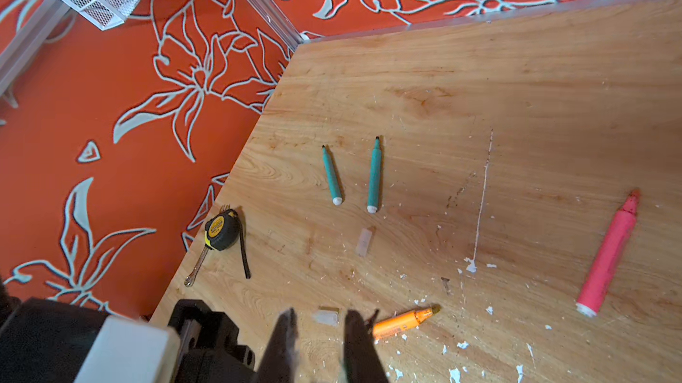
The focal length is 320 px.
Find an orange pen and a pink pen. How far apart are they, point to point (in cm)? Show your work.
Orange pen: pixel (408, 320), depth ≈ 37.0 cm
Pink pen: pixel (599, 278), depth ≈ 29.1 cm
Difference across the image ≈ 17.0 cm
Depth difference = 37.0 − 29.1 = 7.9 cm
Distance = √(difference across the image² + depth difference²) = √(17.0² + 7.9²) = 18.7 cm
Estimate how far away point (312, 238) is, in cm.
52.5
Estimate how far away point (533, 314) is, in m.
0.32
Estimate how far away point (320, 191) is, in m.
0.56
